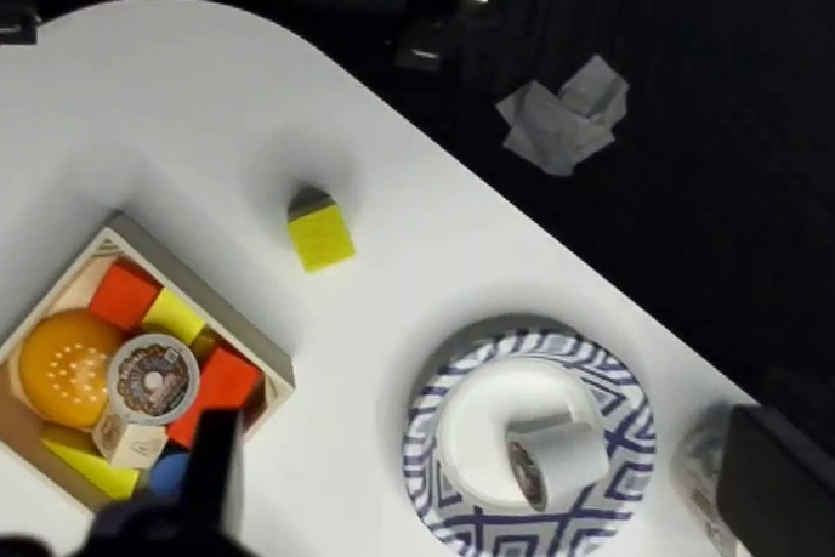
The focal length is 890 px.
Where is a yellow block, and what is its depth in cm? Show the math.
Pixel: (69, 443)
Edge pixels: (47, 427), (132, 490)
Size in pixels = √((132 − 47)² + (490 − 427)²) = 106 px
Real size ≈ 6.2 cm
Distance = focal length × real size ÷ size in pixels = 890 × 6.2 ÷ 106 = 52.1 cm
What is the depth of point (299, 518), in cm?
57.0
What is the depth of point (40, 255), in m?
0.52
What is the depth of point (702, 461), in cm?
54.6
